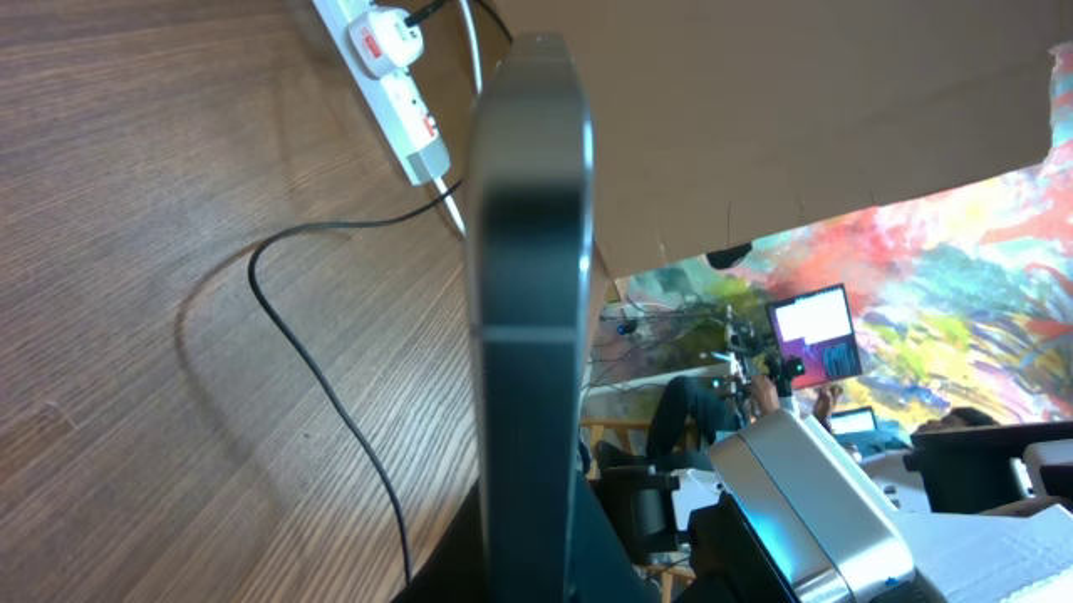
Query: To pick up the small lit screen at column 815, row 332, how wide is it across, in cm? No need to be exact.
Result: Just about 33 cm.
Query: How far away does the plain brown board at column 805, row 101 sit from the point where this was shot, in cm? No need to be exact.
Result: It's about 75 cm away.
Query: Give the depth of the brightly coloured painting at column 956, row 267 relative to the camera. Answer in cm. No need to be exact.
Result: The depth is 220 cm.
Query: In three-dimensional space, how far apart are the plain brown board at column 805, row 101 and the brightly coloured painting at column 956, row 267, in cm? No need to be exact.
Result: Best guess: 197 cm.
